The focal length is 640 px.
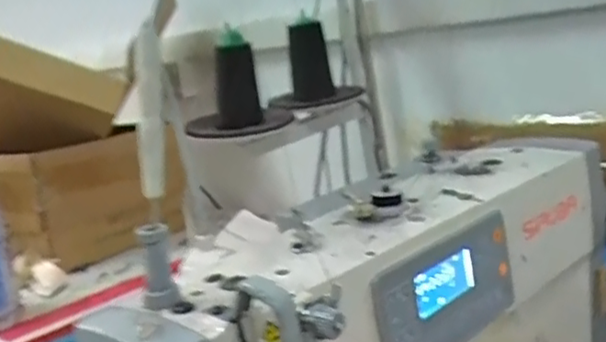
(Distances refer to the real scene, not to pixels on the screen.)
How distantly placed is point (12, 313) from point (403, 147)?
69.9cm

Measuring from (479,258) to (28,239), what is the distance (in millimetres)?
940

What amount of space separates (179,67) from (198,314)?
4.182 ft

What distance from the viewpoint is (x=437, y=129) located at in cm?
107.0

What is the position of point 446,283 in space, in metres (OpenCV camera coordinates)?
(0.091, 0.071, 0.407)

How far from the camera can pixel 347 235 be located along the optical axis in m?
0.396

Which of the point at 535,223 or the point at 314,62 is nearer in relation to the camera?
the point at 535,223

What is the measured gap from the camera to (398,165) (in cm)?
122.9

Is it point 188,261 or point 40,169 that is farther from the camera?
point 40,169

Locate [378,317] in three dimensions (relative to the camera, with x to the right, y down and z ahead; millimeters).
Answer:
(42, 82, 361)

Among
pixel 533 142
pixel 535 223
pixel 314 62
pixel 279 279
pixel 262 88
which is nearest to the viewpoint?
pixel 279 279

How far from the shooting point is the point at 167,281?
0.316 m

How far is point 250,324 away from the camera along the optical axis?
0.298 m

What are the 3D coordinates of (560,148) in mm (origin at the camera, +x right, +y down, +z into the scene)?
(235, -21, 588)

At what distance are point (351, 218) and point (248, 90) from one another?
0.336 m

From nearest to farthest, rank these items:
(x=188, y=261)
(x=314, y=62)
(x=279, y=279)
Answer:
(x=279, y=279)
(x=188, y=261)
(x=314, y=62)

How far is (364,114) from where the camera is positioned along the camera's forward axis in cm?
89.0

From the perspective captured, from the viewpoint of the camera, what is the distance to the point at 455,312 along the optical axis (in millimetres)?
405

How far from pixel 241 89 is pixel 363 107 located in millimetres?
218

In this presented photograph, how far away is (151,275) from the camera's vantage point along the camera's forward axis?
0.316 meters

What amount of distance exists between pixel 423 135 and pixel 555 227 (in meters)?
0.622

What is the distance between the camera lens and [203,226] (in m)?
1.247

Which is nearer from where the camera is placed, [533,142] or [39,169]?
[533,142]
